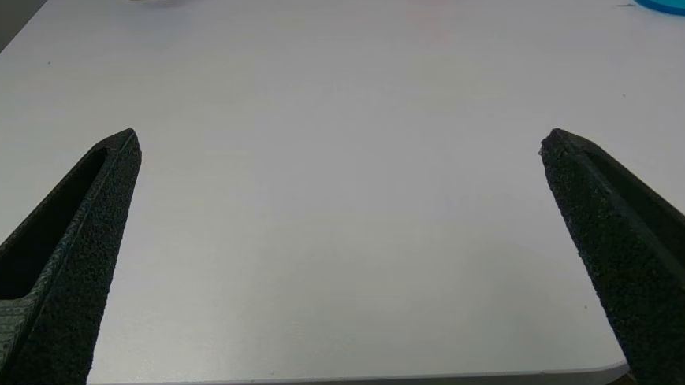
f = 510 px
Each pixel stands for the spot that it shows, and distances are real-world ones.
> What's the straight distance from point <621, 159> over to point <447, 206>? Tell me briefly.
Roughly 115 mm in a straight line.
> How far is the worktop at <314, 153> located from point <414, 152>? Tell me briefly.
Around 62 mm.
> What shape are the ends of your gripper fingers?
Tapered, narrowing to blunt tips
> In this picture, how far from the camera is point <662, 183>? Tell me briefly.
It's 299 mm away.
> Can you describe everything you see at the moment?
I see a smooth, whitish table that is mostly empty, with my two dark, rough-textured gripper fingers reaching in from the left and right. Part of a bright blue item with a curved edge shows in the top right corner, and a sliver of something else is just visible at the top edge towards the left. The table's near edge runs along the bottom, with a rounded corner at the lower right.
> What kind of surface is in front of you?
A plain, pale tabletop
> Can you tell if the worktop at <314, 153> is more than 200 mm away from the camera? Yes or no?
yes
